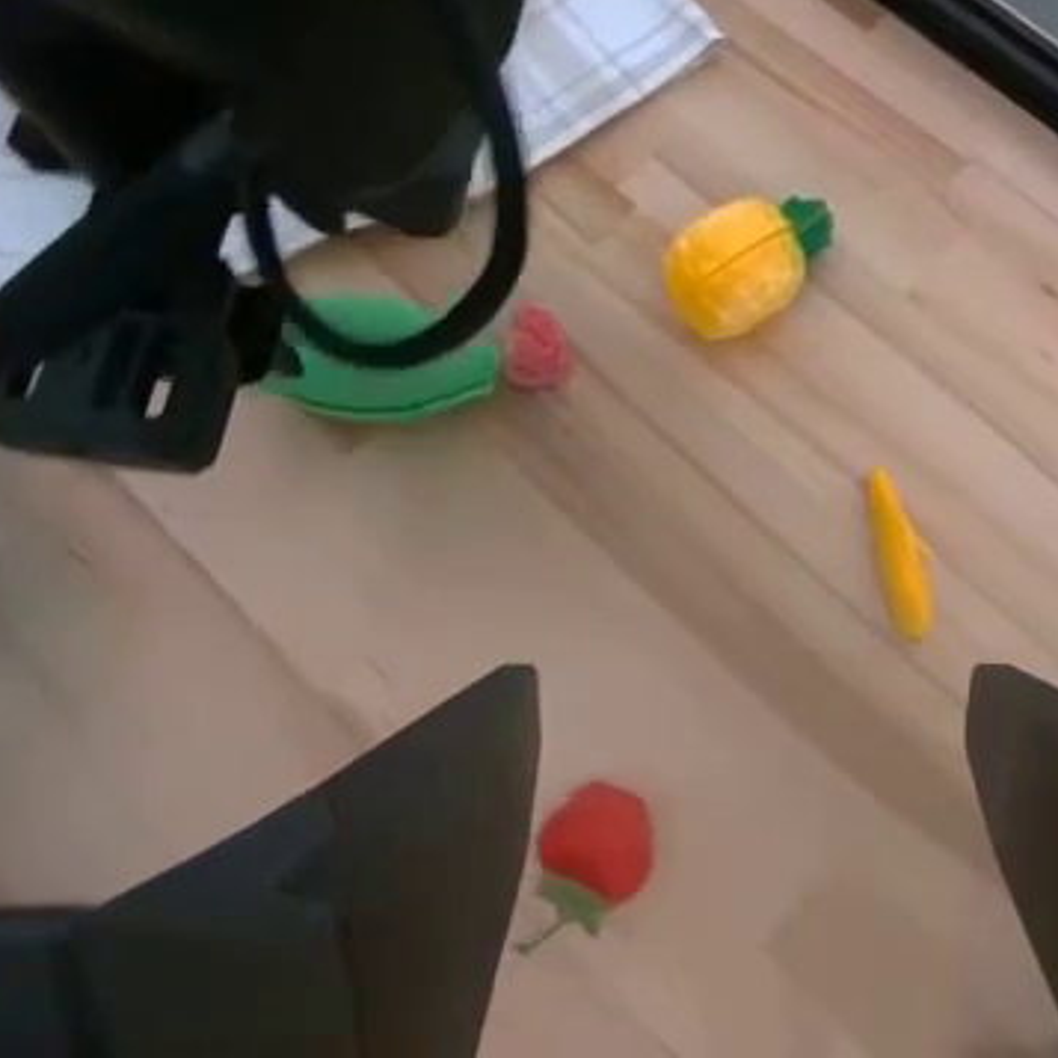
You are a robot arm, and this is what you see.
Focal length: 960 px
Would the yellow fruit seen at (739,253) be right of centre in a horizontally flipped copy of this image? No
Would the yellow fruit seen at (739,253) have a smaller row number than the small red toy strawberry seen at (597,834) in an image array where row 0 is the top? Yes
